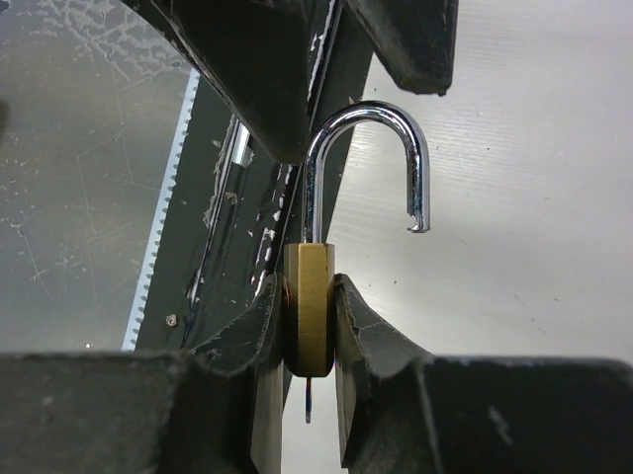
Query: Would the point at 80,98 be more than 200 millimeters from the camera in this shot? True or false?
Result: True.
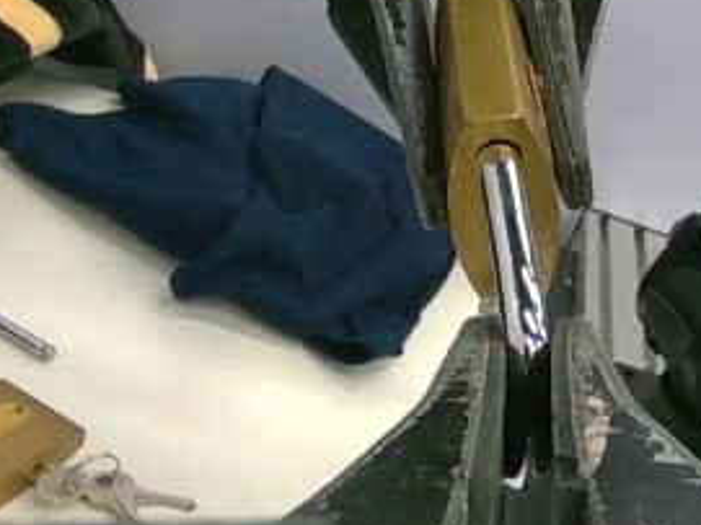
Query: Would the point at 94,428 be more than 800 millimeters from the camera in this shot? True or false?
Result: False.
